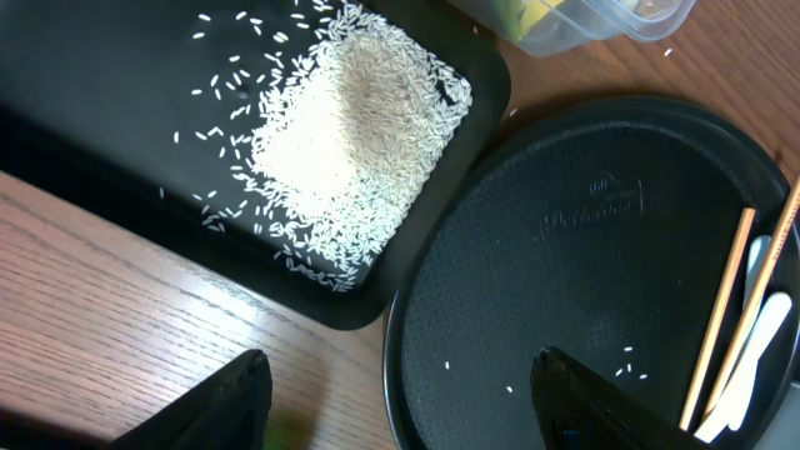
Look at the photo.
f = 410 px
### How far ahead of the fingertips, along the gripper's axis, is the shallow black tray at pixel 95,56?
6.8 in

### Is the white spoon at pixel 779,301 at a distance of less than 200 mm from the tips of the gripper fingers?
no

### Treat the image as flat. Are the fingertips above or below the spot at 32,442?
above

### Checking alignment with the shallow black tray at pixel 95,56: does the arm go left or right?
left

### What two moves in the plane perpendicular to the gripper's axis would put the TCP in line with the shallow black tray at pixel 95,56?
left: 6.8 in and up: 2.3 in

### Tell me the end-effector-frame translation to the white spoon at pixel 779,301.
right: 12.5 in, down: 5.3 in and forward: 8.1 in

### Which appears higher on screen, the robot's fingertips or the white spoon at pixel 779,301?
the white spoon at pixel 779,301

